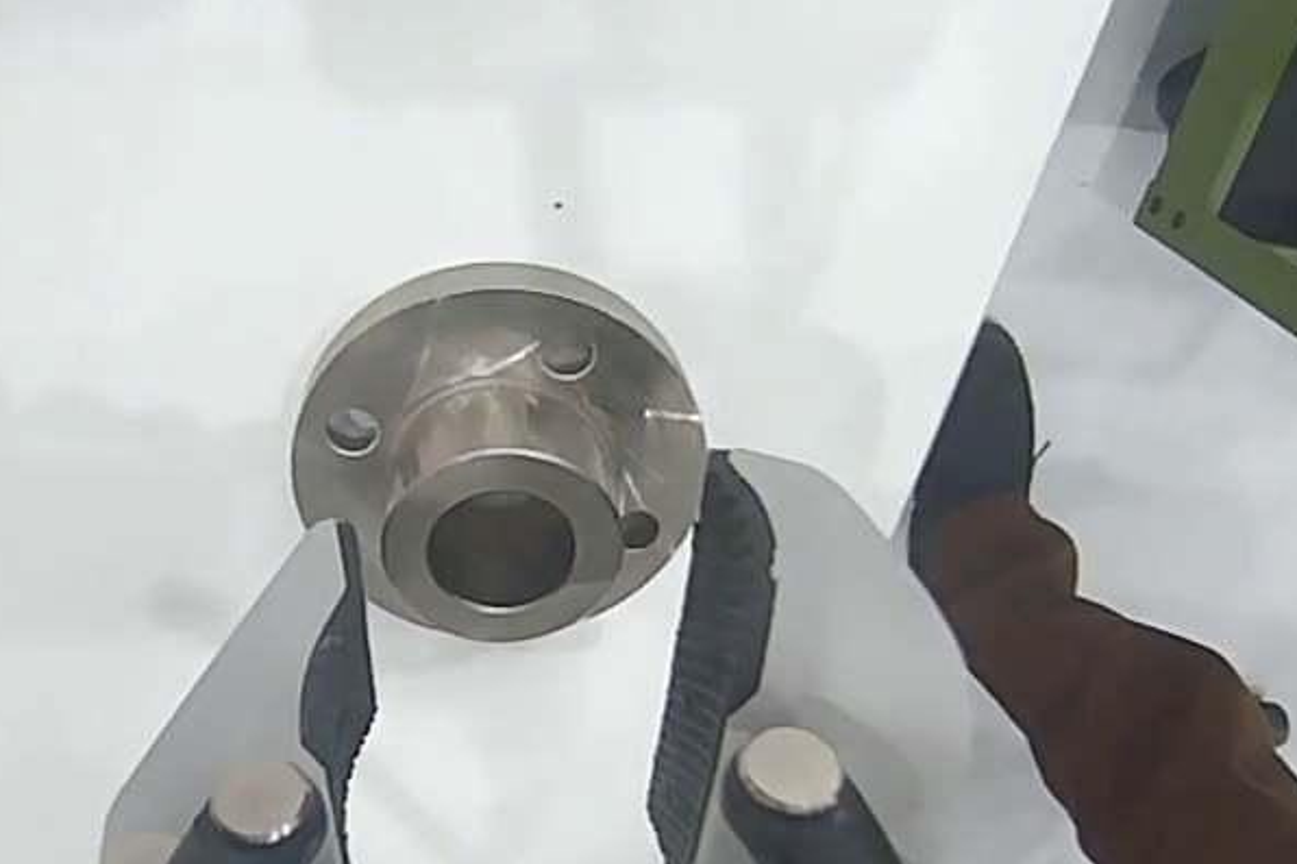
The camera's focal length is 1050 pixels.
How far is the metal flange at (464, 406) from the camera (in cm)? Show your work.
Physical span ≈ 4.9 cm
Edges: (375, 300), (624, 597)
Span in the image = √((624 - 375)² + (597 - 300)²) = 388 px
Distance = focal length × physical span / span in the image = 1050 × 4.9 / 388 = 13.3 cm
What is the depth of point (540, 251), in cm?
13.0
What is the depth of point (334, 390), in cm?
13.5
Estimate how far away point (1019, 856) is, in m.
1.207
